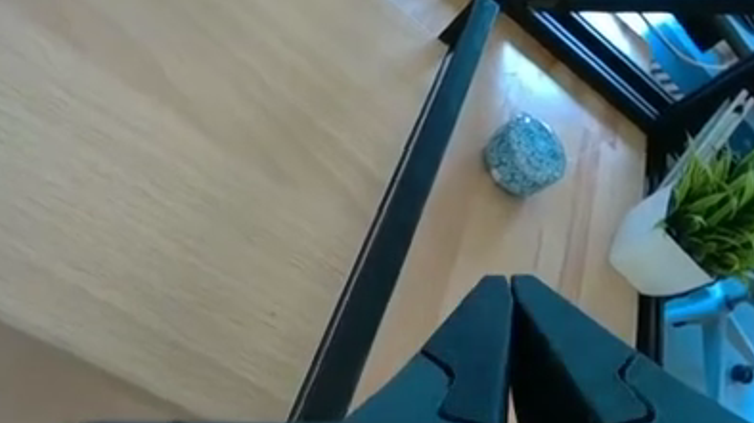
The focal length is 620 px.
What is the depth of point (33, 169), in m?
0.163
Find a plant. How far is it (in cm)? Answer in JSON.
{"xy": [730, 201], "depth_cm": 46.3}
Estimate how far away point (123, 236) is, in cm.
16.9
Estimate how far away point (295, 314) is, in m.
0.189
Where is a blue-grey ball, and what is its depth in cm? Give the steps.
Location: (525, 155)
Edges: (501, 126), (546, 186)
Size in the image = √((546 - 501)² + (186 - 126)²) = 75 px
Real size ≈ 5.9 cm
Depth = focal length × real size / size in the image = 620 × 5.9 / 75 = 48.8 cm
